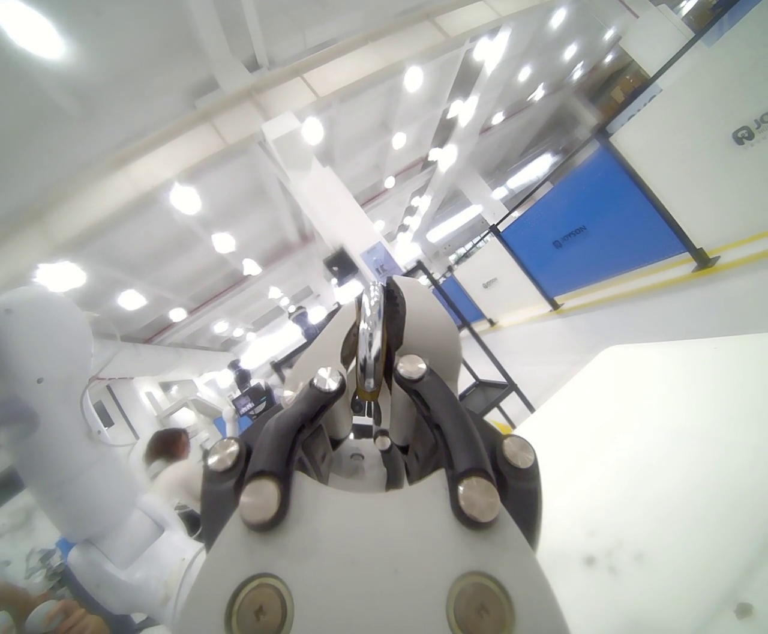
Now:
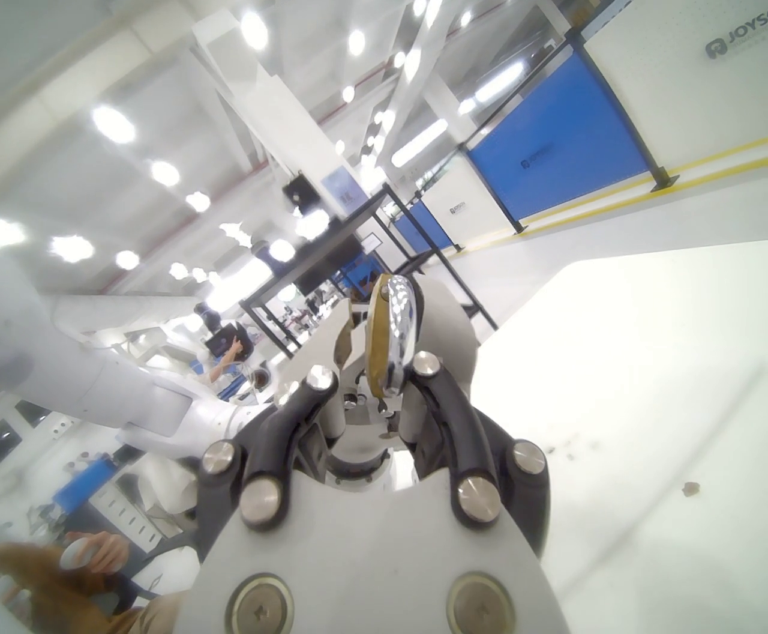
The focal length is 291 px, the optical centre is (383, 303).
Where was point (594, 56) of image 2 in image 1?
[620, 147]
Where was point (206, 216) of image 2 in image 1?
[253, 280]
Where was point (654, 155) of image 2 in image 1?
[691, 236]
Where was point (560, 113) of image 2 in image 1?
[589, 198]
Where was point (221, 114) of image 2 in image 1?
[278, 195]
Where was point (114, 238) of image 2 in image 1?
[168, 294]
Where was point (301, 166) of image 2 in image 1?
[343, 241]
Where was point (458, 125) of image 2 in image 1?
[491, 208]
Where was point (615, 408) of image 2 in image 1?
[663, 515]
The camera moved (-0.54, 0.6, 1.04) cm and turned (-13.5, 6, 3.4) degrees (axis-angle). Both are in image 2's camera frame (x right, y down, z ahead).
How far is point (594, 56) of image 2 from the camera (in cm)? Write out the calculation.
Match in image 1: (620, 147)
Lens distortion: too large to triangulate
Estimated depth ≈ 162.3 cm
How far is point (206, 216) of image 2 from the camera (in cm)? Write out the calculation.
Match in image 1: (253, 280)
Lens distortion: small
Corrected for the turn = (253, 280) rotated by (13.5, -6, -3.4) degrees = (204, 215)
Disparity in x = 204 - 206 = -2 px, too small to triangulate
Estimated depth ≈ 523.2 cm
